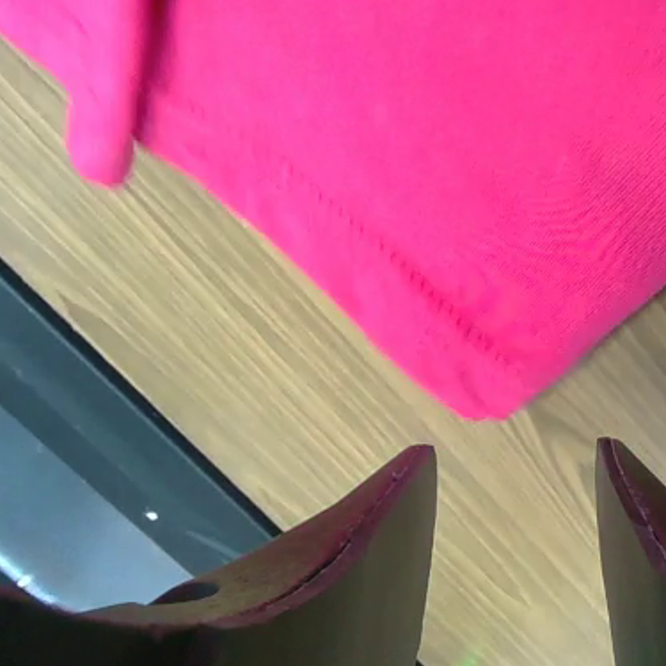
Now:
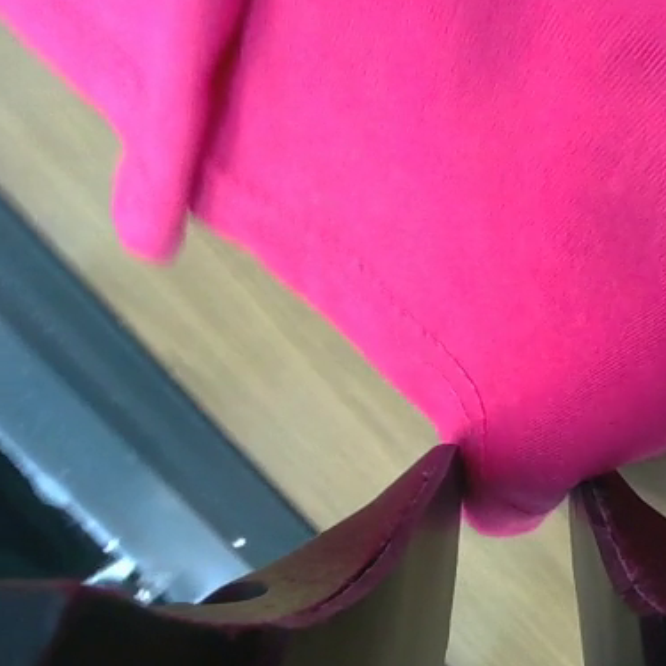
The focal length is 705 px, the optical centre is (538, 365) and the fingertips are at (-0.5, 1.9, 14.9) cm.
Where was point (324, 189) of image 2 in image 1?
[253, 99]
